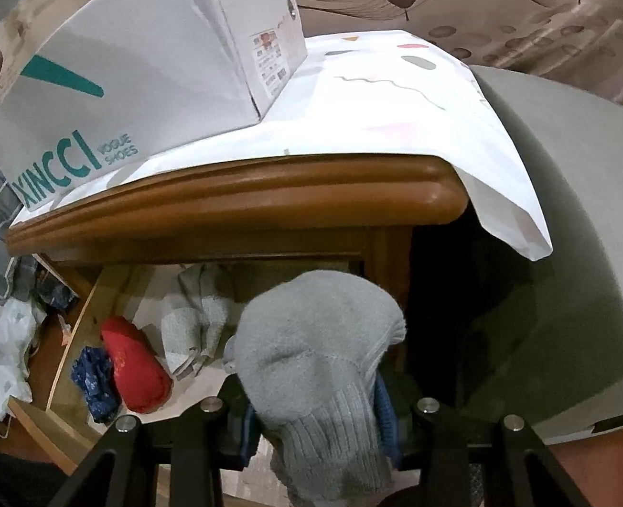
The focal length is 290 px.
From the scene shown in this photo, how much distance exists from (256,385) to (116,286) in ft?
1.31

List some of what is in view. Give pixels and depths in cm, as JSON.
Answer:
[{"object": "open drawer", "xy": [80, 323], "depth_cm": 30.0}]

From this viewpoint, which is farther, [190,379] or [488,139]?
[190,379]

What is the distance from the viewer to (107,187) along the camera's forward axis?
5.61 inches

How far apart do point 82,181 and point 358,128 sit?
20.7 cm

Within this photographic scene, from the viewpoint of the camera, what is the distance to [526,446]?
1.94 inches

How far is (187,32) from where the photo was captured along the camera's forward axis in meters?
0.10

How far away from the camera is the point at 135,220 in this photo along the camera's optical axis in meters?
0.14

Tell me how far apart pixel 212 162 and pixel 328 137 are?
5.1 cm

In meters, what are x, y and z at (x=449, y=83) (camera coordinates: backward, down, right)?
(-0.176, -0.129, 0.102)

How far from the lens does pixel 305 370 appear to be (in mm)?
86

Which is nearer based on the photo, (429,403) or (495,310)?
(429,403)

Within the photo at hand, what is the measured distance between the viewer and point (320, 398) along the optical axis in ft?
0.27

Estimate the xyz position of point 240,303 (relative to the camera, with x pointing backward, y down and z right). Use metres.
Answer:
(-0.348, 0.060, -0.087)

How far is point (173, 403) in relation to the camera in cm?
27.7

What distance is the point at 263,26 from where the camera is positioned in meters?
0.15

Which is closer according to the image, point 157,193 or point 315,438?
point 315,438

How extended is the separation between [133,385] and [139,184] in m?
0.24
